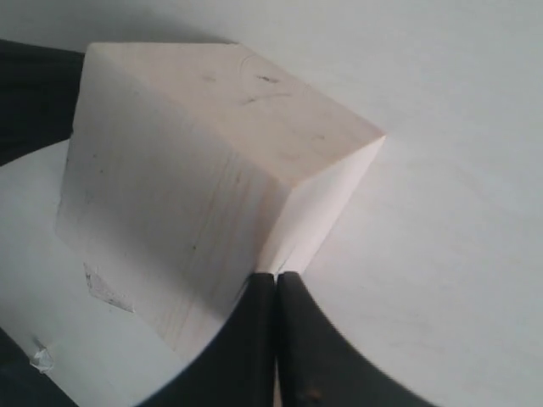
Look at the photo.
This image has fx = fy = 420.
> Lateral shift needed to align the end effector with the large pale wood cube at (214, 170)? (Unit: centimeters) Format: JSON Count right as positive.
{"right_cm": -1.6}
